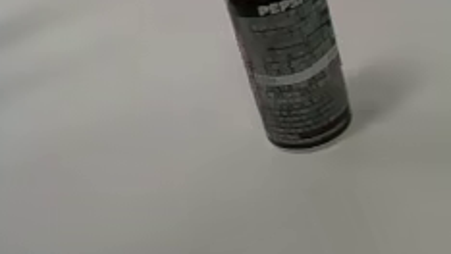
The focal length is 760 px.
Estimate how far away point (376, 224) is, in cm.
36.4
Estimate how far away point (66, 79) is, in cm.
59.4
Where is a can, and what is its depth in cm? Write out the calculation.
Location: (280, 16)
Endpoints: (245, 62), (334, 35)
Size in pixels = √((334 − 245)² + (62 − 35)²) = 93 px
True size ≈ 5.0 cm
Depth = focal length × true size / size in pixels = 760 × 5.0 / 93 = 40.9 cm
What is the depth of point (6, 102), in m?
0.584
